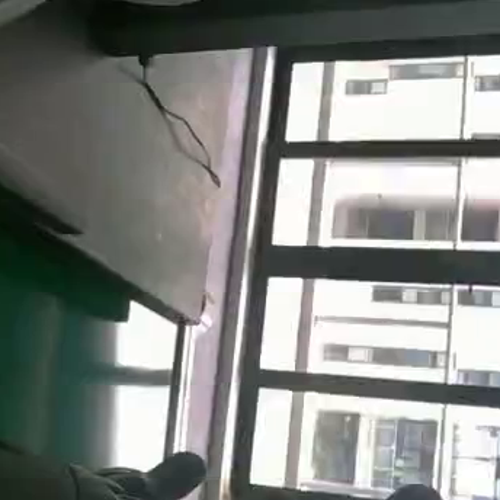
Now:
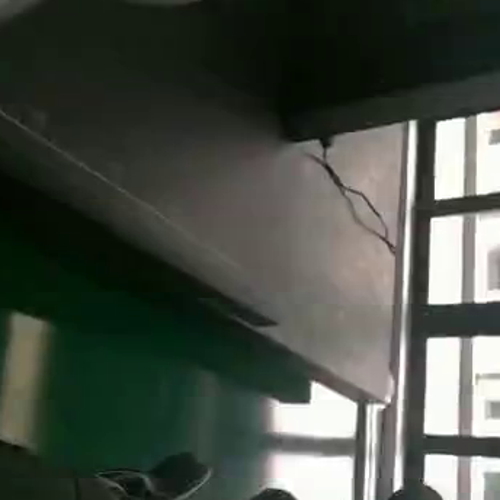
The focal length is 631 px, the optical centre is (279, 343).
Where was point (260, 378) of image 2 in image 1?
[75, 293]
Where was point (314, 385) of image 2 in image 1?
[133, 305]
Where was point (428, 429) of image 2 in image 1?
[264, 364]
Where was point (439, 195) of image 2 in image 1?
[291, 137]
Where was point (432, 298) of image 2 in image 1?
[277, 239]
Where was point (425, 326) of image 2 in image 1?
[268, 265]
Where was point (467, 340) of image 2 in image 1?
[309, 283]
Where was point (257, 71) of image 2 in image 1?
out of view
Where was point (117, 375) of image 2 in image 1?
out of view
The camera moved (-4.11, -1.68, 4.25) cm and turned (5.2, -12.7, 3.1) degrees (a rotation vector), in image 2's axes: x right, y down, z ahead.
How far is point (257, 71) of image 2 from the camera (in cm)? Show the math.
In image 1: out of view, so can't triangulate
Estimated depth ≈ 45.6 cm
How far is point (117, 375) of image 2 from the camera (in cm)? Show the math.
In image 1: out of view, so can't triangulate
Estimated depth ≈ 40.3 cm
